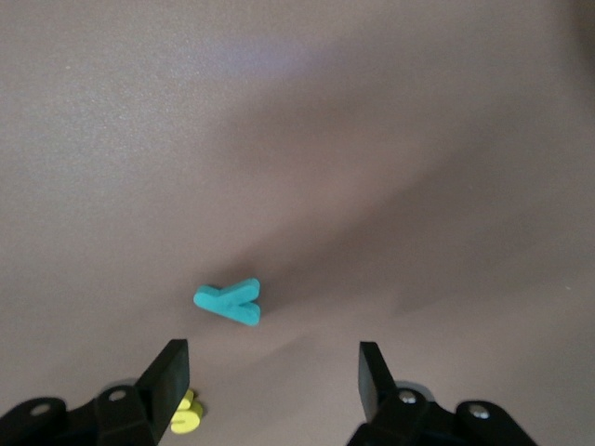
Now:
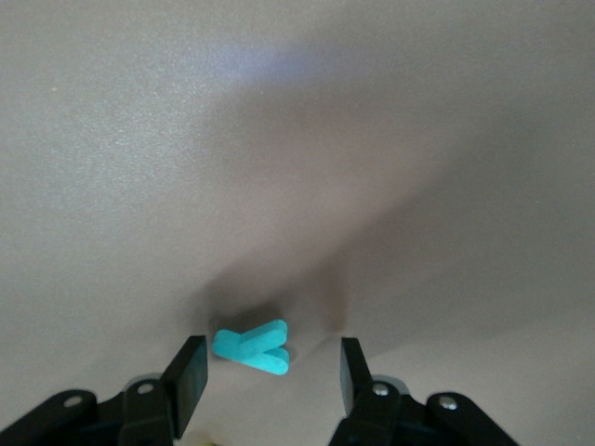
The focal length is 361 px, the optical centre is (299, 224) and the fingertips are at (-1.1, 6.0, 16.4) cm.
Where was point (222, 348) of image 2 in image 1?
[202, 301]
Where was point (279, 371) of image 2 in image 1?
[251, 322]
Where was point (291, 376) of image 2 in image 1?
[261, 327]
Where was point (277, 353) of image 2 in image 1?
[250, 306]
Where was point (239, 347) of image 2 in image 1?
[217, 300]
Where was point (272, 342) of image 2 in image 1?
[246, 297]
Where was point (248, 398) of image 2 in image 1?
[223, 347]
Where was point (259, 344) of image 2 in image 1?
[235, 298]
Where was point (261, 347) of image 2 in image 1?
[236, 301]
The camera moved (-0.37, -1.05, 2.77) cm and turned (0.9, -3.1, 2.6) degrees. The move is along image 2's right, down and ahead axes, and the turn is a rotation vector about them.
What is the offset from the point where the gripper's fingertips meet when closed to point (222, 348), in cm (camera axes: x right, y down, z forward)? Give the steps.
Match in image 1: (202, 301)
Lens distortion: small
Without the rotation = (202, 301) rotated by (-0.9, 3.1, -2.6) degrees = (226, 310)
Shift in y = 310 - 348 = -38 px
Pixels from centre = 310 - 224 = 86 px
Depth = (focal length * move down - pixels from centre * move ahead) / shift = (361 * (-1.05) - 86 * 2.77) / (-38) = (-379.05 - 238.22) / (-38) = -617.27 / (-38) = 16.2 cm
Right of the camera = (x - centre x) * depth / focal length = (222 - 299) * 16.2 / 361 = -3.5 cm
Down from the camera = (y - centre y) * depth / focal length = (348 - 224) * 16.2 / 361 = 5.6 cm
Offset = (right, down, depth) - fingertips = (-3.5, 5.6, 16.2) - (-1.1, 6.0, 16.4) = (-2.4, -0.4, -0.2) cm
Would closing now pinch that exact spot? maybe
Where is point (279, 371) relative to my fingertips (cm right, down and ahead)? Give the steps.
Match in image 1: (251, 322)
Lens distortion: small
Without the rotation = (251, 322) rotated by (-0.9, 3.1, -2.6) degrees = (275, 329)
Shift in y = 329 - 371 = -42 px
Pixels from centre = 329 - 224 = 105 px
Depth = (focal length * move down - pixels from centre * move ahead) / shift = (361 * (-1.05) - 105 * 2.77) / (-42) = (-379.05 - 290.85) / (-42) = -669.9 / (-42) = 15.9 cm
Right of the camera = (x - centre x) * depth / focal length = (279 - 299) * 15.9 / 361 = -0.9 cm
Down from the camera = (y - centre y) * depth / focal length = (371 - 224) * 15.9 / 361 = 6.5 cm
Offset = (right, down, depth) - fingertips = (-0.9, 6.5, 15.9) - (-1.1, 6.0, 16.4) = (0.2, 0.5, -0.5) cm
Would closing now pinch that exact spot? yes
